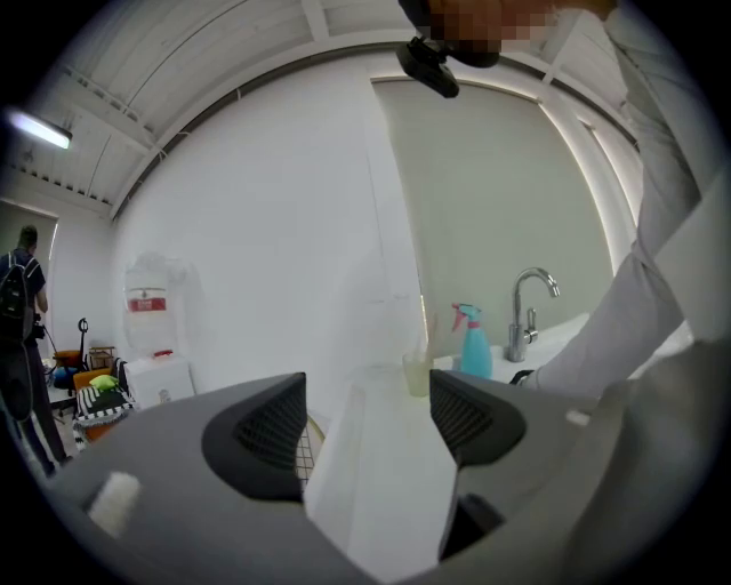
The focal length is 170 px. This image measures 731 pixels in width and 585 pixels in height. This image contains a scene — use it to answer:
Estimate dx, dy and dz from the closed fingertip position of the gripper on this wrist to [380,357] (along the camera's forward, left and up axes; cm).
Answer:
(35.9, -2.4, -13.6)

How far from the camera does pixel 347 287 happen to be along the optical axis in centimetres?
49.3

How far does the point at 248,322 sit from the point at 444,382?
2.099 ft

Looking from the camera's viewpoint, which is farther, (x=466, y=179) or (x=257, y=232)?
(x=466, y=179)

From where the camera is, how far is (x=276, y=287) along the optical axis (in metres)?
0.517

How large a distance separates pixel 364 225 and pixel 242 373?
2.193ft

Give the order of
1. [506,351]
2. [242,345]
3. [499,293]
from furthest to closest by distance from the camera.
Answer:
[499,293], [242,345], [506,351]

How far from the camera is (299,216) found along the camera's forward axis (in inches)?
20.83

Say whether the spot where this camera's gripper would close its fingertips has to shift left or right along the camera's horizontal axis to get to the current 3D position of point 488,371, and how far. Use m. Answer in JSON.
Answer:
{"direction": "right", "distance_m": 0.284}

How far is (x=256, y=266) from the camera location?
53.3 centimetres

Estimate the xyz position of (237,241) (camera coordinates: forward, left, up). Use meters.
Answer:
(0.553, 0.508, 0.187)

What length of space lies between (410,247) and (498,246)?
0.439 meters

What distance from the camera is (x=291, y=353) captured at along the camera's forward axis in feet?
1.623

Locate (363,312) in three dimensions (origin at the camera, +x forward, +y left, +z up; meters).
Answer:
(0.483, 0.016, -0.062)

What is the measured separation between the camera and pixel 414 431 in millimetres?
259

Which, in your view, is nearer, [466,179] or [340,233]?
[340,233]

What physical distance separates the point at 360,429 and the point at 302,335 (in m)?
0.312

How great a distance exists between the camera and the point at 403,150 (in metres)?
0.686

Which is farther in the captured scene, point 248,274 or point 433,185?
point 433,185

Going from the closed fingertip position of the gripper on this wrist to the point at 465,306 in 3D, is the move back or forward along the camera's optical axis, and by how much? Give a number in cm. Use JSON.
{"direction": "forward", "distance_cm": 27.5}

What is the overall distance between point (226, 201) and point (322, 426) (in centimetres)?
95.3

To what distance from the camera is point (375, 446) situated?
0.247 metres

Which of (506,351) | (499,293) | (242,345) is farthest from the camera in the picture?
(499,293)

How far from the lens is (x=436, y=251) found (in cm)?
63.0

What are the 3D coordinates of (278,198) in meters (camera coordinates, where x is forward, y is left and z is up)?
(0.547, 0.336, 0.340)

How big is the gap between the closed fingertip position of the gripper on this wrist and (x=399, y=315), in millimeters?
371
